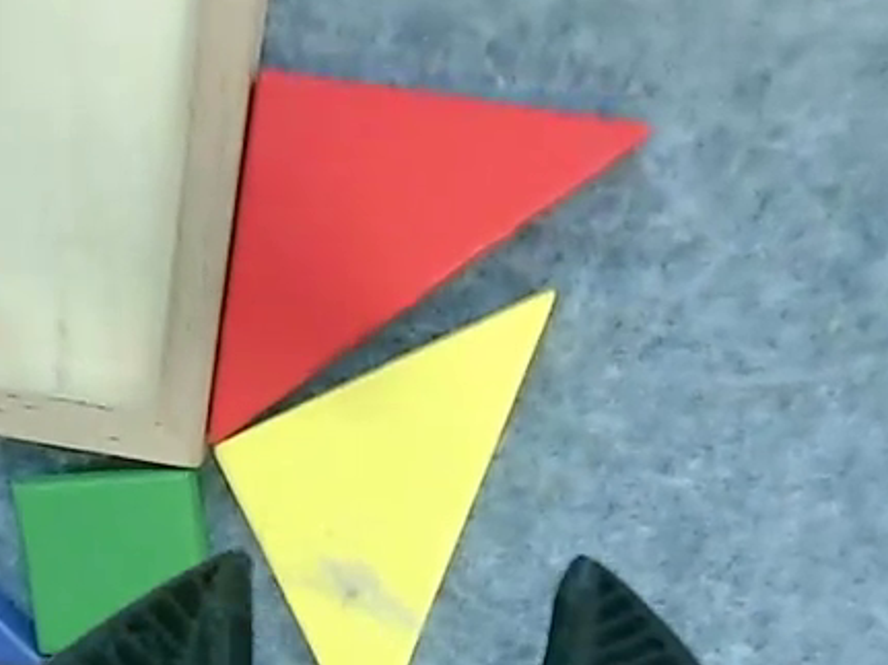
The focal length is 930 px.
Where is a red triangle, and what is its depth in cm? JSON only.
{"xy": [378, 188], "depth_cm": 16.3}
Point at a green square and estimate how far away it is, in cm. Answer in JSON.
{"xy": [108, 534], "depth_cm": 17.8}
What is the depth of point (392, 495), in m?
0.17
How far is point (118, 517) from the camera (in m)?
0.18
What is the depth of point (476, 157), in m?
0.16
